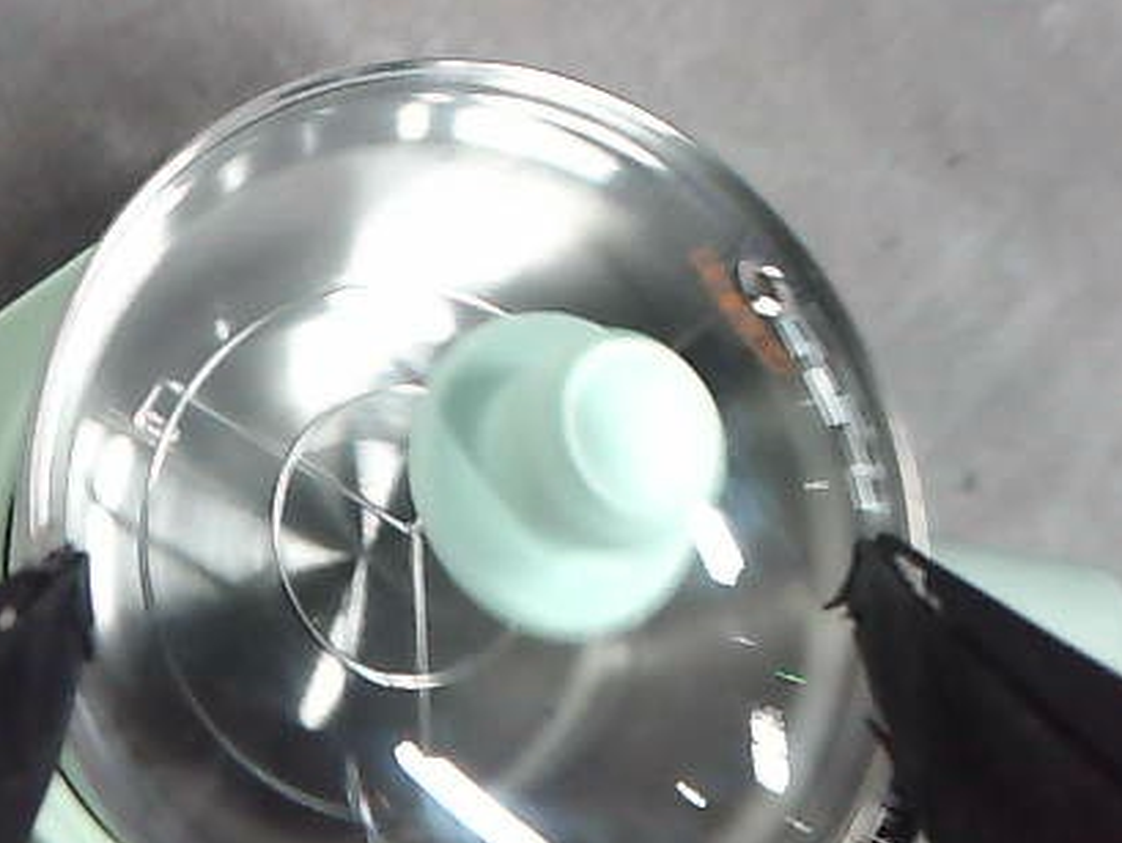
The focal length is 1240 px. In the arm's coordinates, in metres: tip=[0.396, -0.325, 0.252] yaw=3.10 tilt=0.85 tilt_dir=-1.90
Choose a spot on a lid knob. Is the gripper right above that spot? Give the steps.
Lid knob: pixel (569, 437)
Where the gripper would land: (212, 758)
Offset right in the picture: about 0.022 m
Offset up in the picture: about 0.026 m
Picture right, in the arm's axes = (cos(yaw), sin(yaw)) = (cos(3.10), sin(3.10)) = (-0.999, 0.042)
Picture up, in the arm's axes = (-sin(yaw), cos(yaw)) = (-0.042, -0.999)
Move = offset right * picture right + offset up * picture up = 0.022 * (-0.999, 0.042) + 0.026 * (-0.042, -0.999) = (-0.023, -0.025) m
New position = tip + move = (0.396, -0.325) + (-0.023, -0.025) = (0.373, -0.350) m
Distance to move = sqrt((-0.023)^2 + (-0.025)^2) = 0.034 m
Lined up (within 0.02 m)? 0.034 >= 0.02, so no
